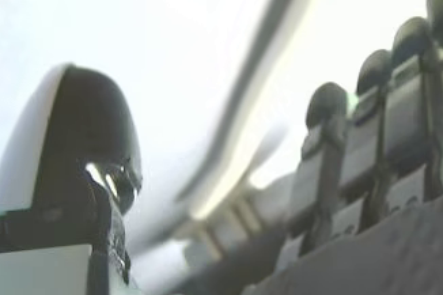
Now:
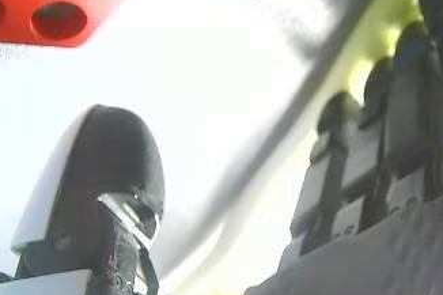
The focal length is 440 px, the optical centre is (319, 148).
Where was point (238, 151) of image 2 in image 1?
[226, 51]
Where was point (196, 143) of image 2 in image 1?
[180, 40]
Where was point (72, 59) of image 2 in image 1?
out of view
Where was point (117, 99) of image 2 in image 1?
out of view
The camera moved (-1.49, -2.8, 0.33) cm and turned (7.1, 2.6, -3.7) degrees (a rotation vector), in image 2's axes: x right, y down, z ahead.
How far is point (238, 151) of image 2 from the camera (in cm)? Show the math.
Same point in image 1: (226, 51)
Lens distortion: small
With the camera's turn undone = (226, 51) rotated by (-7.1, -2.6, 3.7) degrees = (212, 100)
Parallax in y = 100 - 151 = -51 px
Pixels from centre = 100 - 148 = -48 px
Depth = (focal length × move down - pixels from centre × move ahead) / parallax = (440 × (-2.8) - (-48) × 0.33) / (-51) = (-1232 - (-15.84)) / (-51) = -1216.16 / (-51) = 23.8 cm
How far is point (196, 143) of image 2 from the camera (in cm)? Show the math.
Same point in image 1: (180, 40)
Lens distortion: small
With the camera's turn undone = (180, 40) rotated by (-7.1, -2.6, 3.7) degrees = (167, 86)
Parallax in y = 86 - 143 = -57 px
Pixels from centre = 86 - 148 = -62 px
Depth = (focal length × move down - pixels from centre × move ahead) / parallax = (440 × (-2.8) - (-62) × 0.33) / (-57) = (-1232 - (-20.46)) / (-57) = -1211.54 / (-57) = 21.3 cm
